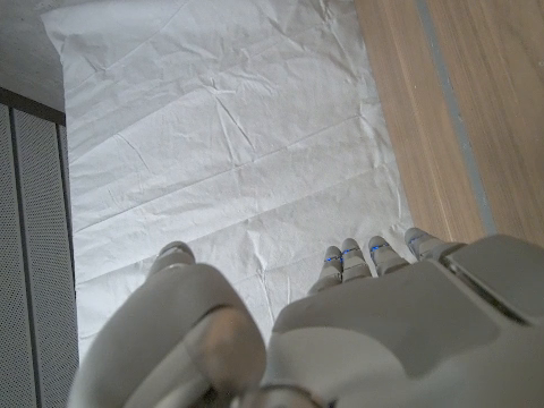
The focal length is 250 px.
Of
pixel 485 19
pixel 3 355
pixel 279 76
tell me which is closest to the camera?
pixel 485 19

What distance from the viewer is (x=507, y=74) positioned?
15.5 cm

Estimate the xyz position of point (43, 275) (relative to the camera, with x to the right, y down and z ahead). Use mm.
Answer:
(-1077, 317, 1258)

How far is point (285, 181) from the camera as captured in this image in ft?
1.79

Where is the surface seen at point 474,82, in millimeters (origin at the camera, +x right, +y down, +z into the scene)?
(158, -87, 189)

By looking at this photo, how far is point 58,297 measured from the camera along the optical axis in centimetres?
128.7

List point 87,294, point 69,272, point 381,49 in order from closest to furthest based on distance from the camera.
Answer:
point 381,49
point 87,294
point 69,272

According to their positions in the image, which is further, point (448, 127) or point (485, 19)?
point (448, 127)

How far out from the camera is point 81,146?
29.15 inches

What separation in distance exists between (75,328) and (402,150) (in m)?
1.64

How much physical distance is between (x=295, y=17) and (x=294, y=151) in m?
0.27

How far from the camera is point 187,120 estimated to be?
0.63 m

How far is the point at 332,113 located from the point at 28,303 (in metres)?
1.49

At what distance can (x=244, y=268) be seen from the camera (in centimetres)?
53.4

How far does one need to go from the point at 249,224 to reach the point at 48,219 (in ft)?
4.37

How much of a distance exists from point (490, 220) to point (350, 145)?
1.098ft

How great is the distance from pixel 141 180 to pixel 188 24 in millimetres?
377

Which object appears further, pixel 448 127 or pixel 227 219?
pixel 227 219

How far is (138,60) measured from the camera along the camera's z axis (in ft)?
2.36

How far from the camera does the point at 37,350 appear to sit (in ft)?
3.81

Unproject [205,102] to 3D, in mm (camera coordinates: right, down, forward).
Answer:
(-155, -220, 620)

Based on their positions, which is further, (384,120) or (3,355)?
(3,355)

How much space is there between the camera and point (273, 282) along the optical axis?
51.2cm
